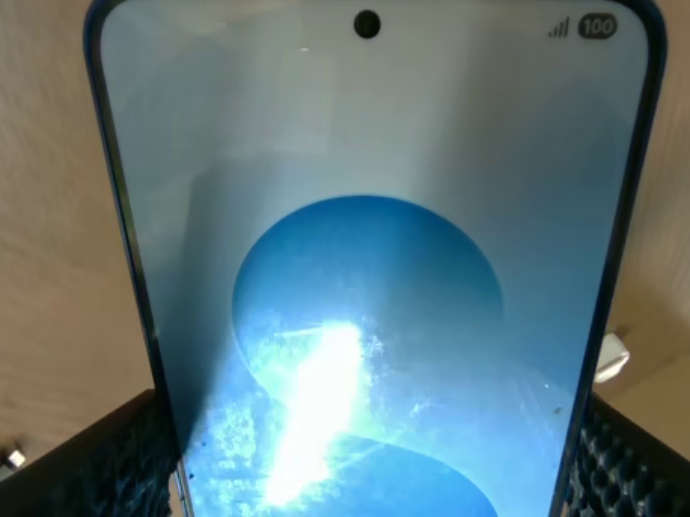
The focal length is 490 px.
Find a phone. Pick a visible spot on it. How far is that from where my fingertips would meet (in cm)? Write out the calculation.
Where the fingertips would meet: pixel (369, 419), depth ≈ 9.5 cm
Phone: pixel (375, 134), depth ≈ 6.6 cm
Forward = object depth − fingertip depth = 6.6 − 9.5 = -2.9 cm
Right of the fingertips ≈ 0.1 cm
Down from the fingertips ≈ -4.9 cm
Straight-line distance = √(forward² + right² + down²) = √((-2.9)² + 0.1² + (-4.9)²) = 5.7 cm
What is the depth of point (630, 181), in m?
0.067
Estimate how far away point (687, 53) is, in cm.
20.5
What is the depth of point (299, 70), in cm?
6.4
